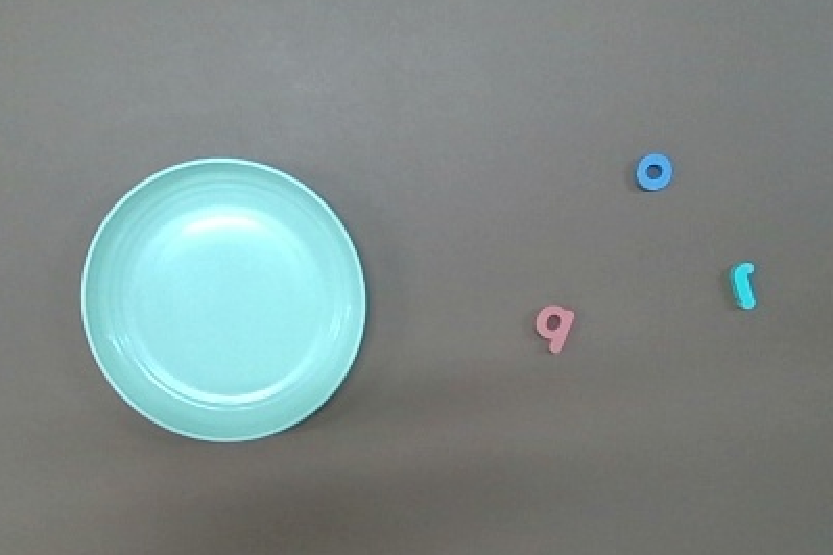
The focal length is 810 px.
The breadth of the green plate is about 7.8 inches.
